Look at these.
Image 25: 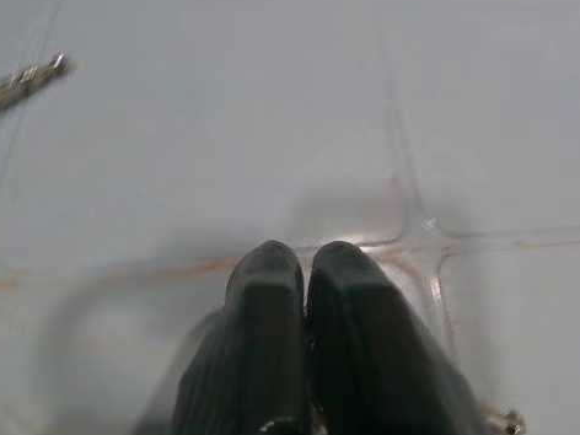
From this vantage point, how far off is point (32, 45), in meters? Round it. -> 0.14
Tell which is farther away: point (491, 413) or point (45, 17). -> point (45, 17)
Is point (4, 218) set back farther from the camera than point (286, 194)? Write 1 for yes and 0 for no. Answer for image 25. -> 0
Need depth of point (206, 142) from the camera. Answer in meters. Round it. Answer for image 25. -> 0.14
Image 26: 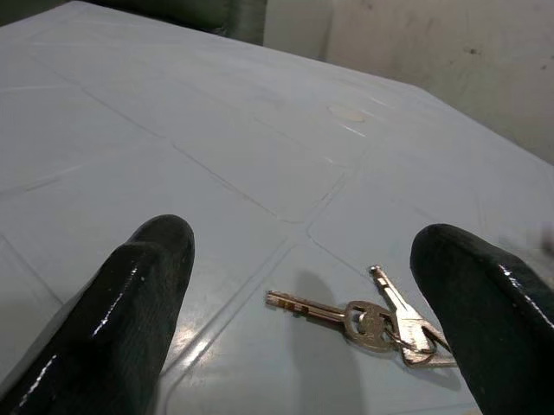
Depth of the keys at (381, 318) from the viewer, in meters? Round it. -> 0.14
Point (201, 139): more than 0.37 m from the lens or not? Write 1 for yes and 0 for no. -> 0
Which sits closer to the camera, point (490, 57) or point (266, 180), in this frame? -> point (266, 180)
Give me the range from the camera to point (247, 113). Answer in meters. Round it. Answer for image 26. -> 0.33
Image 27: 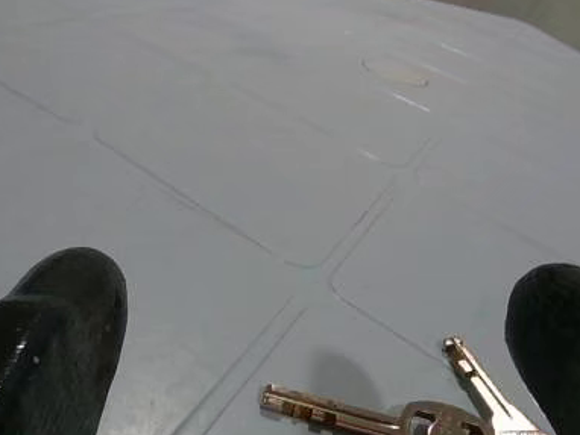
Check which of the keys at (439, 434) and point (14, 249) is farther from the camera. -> point (14, 249)
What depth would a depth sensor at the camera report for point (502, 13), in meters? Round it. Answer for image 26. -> 0.86
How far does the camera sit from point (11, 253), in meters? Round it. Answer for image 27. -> 0.16
